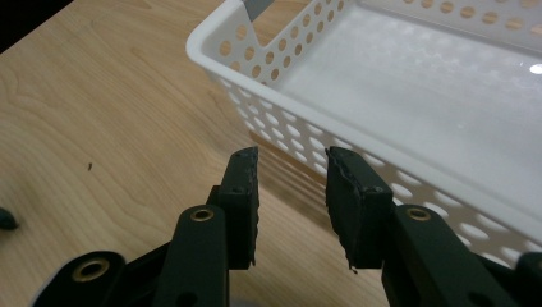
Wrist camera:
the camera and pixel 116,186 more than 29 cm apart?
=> no
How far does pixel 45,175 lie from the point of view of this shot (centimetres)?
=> 22.5 cm
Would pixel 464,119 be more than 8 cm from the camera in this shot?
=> yes
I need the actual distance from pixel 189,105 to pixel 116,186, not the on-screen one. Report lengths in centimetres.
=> 8.2 cm
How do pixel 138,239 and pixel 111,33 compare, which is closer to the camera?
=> pixel 138,239
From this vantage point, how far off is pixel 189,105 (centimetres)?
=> 22.8 cm
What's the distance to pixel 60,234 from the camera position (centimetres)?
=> 19.5 cm
